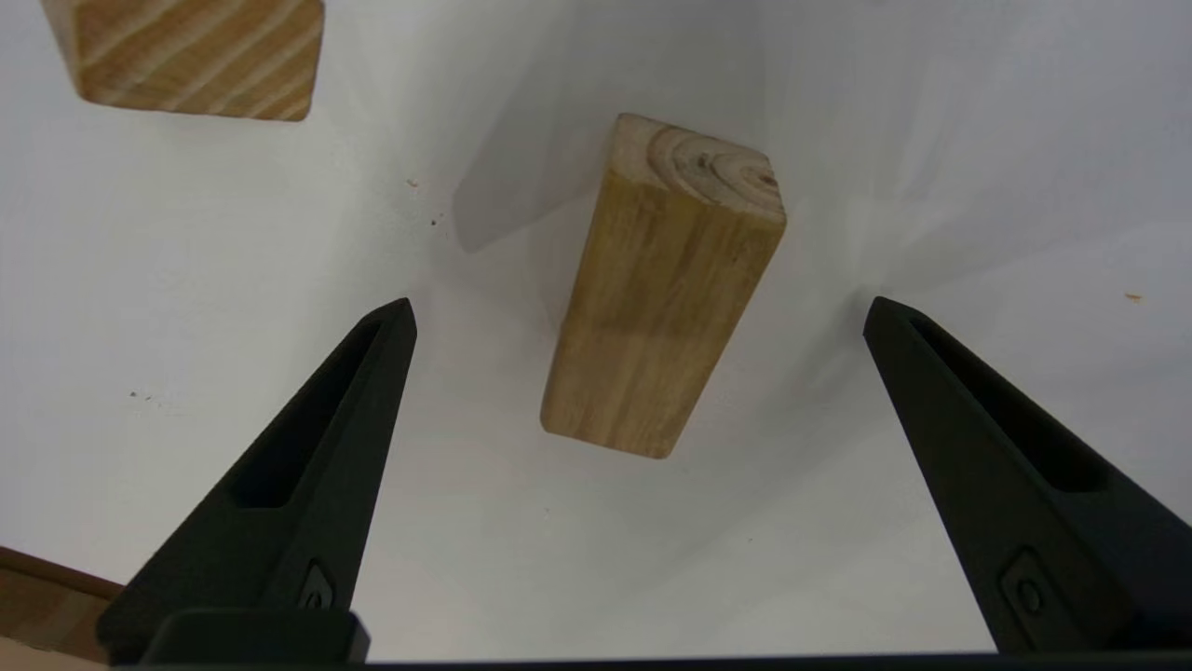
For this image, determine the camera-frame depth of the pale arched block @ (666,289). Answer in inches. 4.0
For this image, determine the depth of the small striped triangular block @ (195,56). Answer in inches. 4.0
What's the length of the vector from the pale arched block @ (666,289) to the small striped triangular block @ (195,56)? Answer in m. 0.089
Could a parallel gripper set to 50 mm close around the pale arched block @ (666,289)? yes
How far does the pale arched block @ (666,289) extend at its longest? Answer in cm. 6.5
